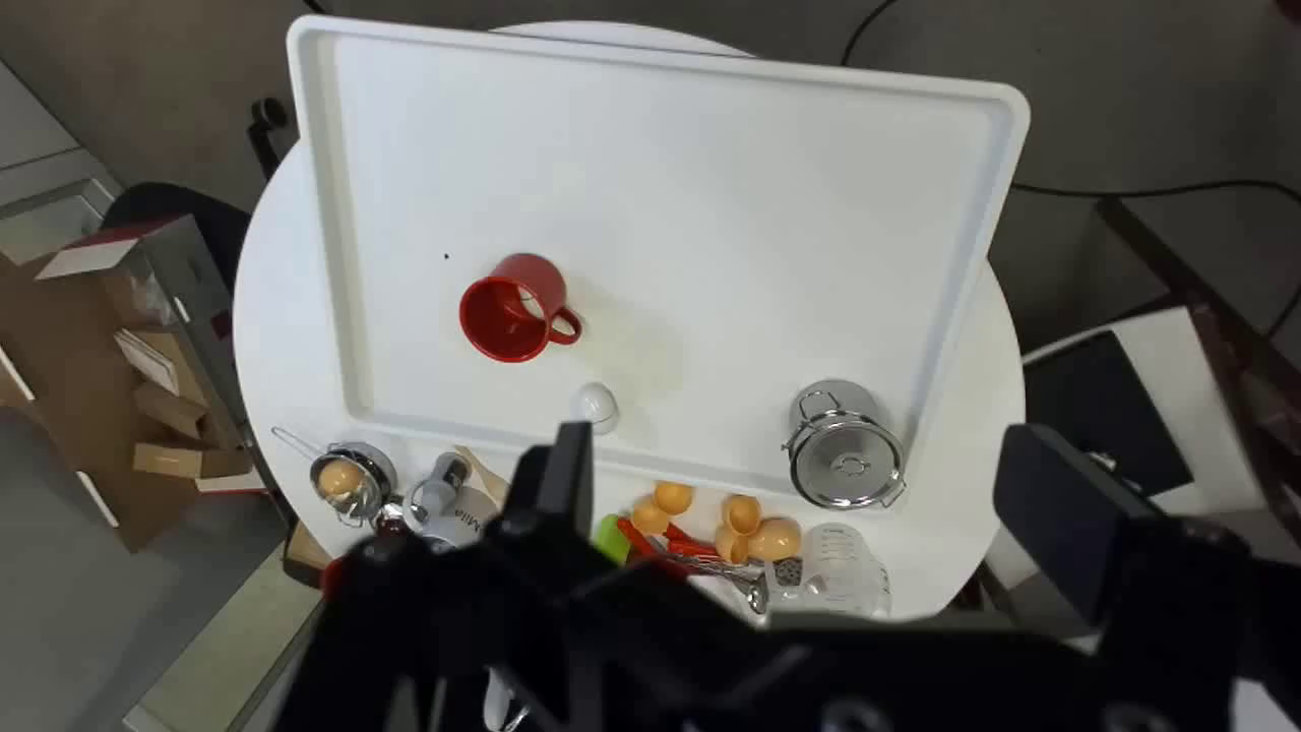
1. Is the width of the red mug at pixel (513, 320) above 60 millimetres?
yes
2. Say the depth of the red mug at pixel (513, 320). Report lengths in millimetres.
767
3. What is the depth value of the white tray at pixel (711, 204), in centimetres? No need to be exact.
69
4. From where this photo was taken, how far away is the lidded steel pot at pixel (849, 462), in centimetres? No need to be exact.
69
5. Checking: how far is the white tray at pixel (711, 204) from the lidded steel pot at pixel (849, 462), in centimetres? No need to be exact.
27
